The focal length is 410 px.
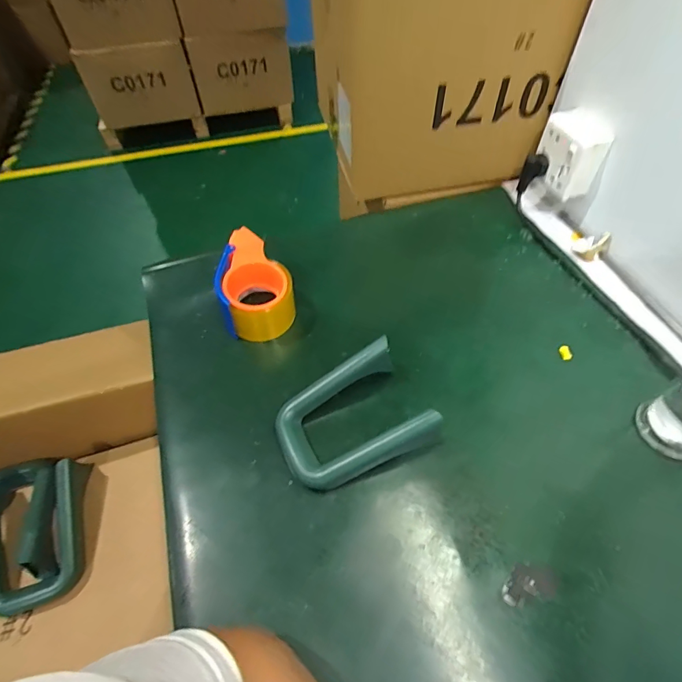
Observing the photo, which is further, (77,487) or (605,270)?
(605,270)

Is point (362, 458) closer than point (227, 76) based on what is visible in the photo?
Yes

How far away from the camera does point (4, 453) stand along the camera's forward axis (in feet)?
1.792

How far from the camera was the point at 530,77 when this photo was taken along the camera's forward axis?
0.595 meters

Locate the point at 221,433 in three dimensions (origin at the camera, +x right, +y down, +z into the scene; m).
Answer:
(-0.135, 0.105, 0.459)

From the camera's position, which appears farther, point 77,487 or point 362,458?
point 77,487

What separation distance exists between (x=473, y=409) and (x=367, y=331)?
0.538 ft

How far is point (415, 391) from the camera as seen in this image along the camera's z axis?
0.499 m

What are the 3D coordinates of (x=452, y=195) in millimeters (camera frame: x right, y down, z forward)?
(196, -255, 712)

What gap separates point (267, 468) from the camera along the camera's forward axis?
1.455 ft

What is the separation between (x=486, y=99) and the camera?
0.610 meters

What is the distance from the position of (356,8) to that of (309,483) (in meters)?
0.548

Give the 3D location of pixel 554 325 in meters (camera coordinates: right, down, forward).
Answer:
(0.281, -0.021, 0.536)

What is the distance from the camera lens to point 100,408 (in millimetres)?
540

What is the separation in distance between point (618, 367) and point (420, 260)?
0.933 feet

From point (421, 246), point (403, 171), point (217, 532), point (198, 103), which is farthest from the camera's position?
point (198, 103)

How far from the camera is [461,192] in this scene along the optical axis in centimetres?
71.5

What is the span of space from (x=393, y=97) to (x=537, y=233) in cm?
29.8

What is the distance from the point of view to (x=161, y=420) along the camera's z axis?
18.57 inches

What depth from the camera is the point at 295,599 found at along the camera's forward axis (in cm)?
37.2

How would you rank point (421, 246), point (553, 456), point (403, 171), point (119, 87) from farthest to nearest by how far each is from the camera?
point (119, 87) > point (403, 171) > point (421, 246) > point (553, 456)

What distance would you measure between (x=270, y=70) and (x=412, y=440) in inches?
89.37

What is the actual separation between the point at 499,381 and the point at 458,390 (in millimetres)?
52
